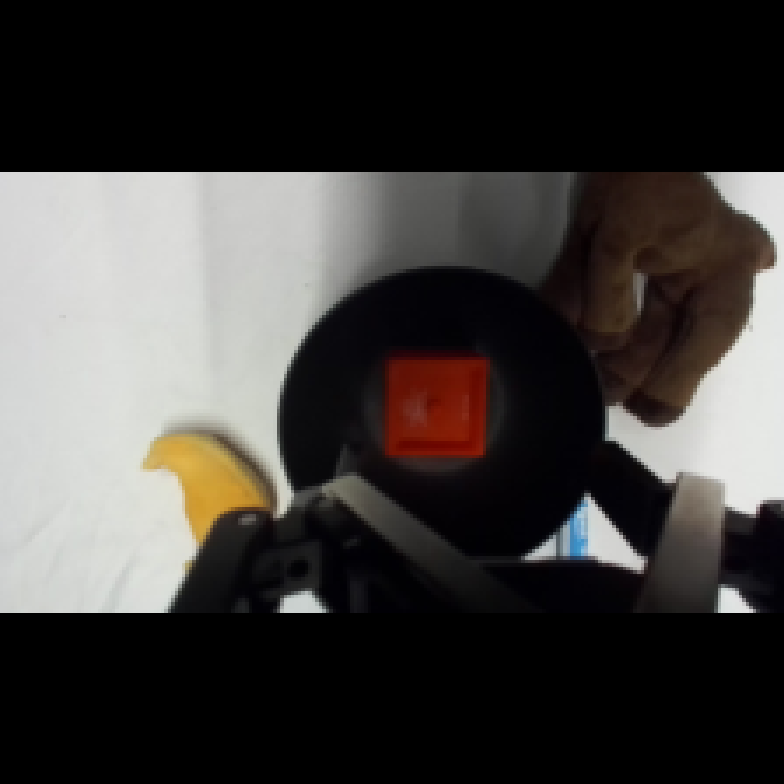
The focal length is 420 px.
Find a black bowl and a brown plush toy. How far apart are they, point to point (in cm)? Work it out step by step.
Black bowl: pixel (547, 418), depth ≈ 25.8 cm
Brown plush toy: pixel (701, 260), depth ≈ 22.4 cm
Gap across the image ≈ 11.0 cm
Depth gap = 25.8 − 22.4 = 3.4 cm
Total distance = √(gap across the image² + depth gap²) = √(11.0² + 3.4²) = 11.5 cm
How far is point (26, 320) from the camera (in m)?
0.27
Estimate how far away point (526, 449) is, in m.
0.27
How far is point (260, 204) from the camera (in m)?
0.26
